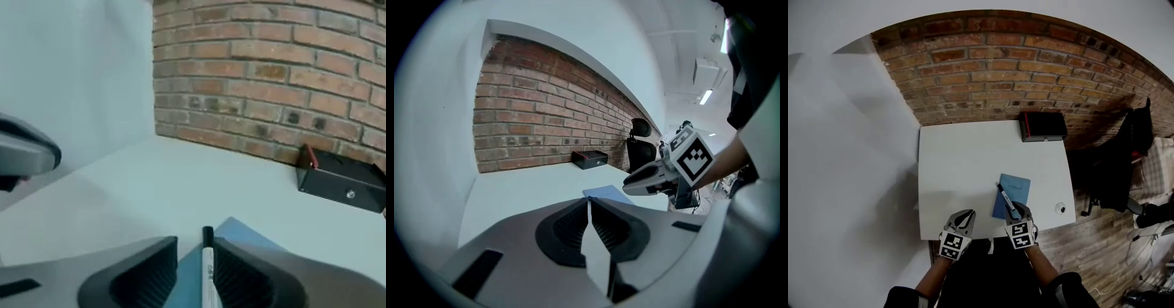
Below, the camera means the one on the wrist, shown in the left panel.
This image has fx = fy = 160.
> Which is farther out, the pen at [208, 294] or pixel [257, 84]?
pixel [257, 84]
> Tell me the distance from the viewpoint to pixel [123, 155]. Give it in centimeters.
about 48.6 cm
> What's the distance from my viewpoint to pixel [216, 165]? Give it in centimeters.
about 44.9 cm
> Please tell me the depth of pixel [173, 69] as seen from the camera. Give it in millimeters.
about 540 mm
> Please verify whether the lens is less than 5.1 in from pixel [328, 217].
no
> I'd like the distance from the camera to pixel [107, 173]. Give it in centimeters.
about 39.3 cm
